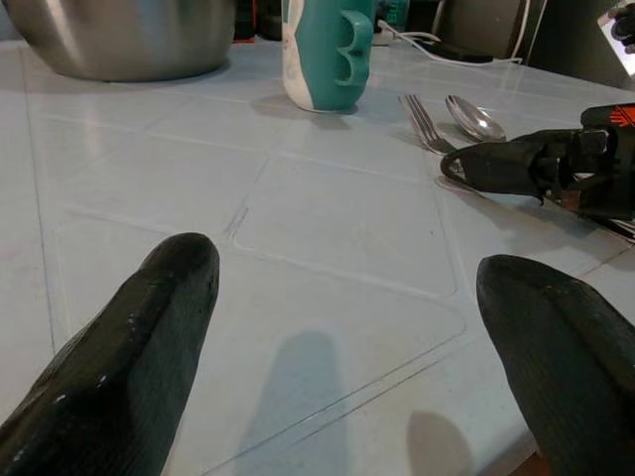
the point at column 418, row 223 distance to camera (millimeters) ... 219
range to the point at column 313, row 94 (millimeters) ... 347
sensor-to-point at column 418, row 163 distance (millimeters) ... 288
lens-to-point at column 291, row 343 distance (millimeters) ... 145
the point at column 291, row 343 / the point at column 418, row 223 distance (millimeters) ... 107
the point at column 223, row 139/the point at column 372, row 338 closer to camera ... point at column 372, row 338
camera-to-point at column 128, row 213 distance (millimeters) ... 210
